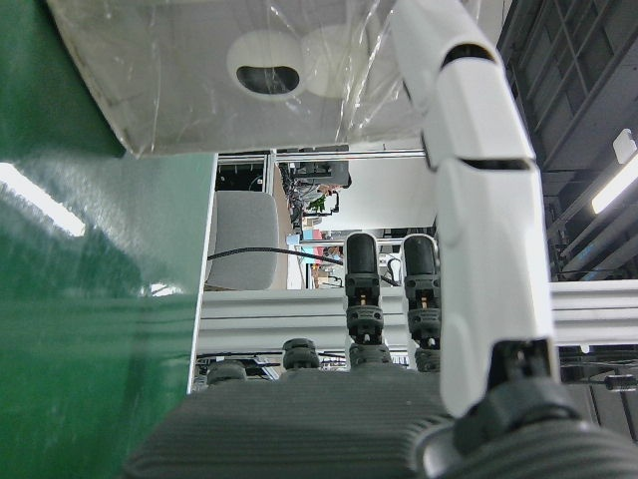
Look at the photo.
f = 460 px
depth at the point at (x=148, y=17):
6.4 inches
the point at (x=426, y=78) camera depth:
4.1 inches
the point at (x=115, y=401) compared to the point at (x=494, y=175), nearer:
The point at (x=494, y=175)
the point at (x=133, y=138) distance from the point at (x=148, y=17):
2.4 inches
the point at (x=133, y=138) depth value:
8.2 inches
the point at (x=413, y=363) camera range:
8.5 inches
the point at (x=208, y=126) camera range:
8.1 inches
